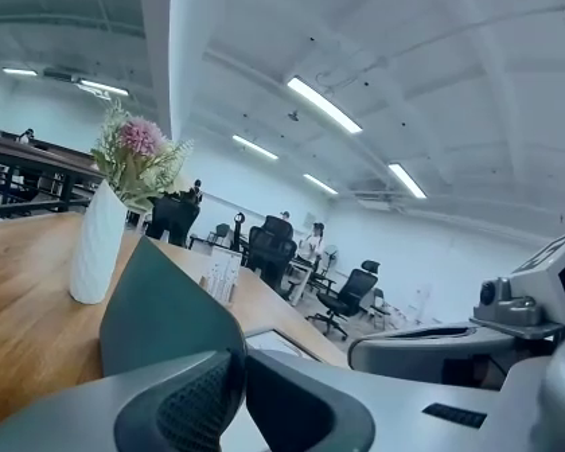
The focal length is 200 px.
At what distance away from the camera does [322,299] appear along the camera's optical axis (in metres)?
2.848

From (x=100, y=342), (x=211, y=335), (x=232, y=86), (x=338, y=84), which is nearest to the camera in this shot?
(x=211, y=335)

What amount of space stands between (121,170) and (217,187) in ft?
18.289

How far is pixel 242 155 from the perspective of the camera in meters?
5.700

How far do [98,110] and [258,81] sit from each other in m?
4.090

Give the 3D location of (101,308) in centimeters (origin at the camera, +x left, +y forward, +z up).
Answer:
(29.1, 23.0, -13.1)

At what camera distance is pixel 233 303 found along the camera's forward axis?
0.508m

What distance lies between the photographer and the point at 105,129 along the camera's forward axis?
222 millimetres

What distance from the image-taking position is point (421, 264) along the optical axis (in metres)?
4.468

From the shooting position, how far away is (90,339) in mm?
163

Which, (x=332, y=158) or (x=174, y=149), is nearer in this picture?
(x=174, y=149)

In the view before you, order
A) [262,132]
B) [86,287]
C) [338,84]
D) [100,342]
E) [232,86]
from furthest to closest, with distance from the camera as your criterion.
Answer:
1. [262,132]
2. [232,86]
3. [338,84]
4. [86,287]
5. [100,342]

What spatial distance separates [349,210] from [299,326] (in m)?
6.298

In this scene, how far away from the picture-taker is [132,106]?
402.7cm

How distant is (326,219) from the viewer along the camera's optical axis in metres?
6.752

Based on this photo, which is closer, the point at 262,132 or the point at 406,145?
the point at 406,145

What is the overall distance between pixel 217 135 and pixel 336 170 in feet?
11.505

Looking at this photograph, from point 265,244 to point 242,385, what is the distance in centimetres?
185.3

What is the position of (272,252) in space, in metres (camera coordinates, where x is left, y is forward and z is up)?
(0.090, 1.889, -0.243)

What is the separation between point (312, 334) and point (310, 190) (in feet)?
20.324

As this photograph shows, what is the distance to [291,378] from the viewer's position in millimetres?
69

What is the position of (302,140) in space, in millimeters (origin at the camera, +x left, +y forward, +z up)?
(-522, 5024, 2108)

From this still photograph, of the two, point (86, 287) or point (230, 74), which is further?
point (230, 74)
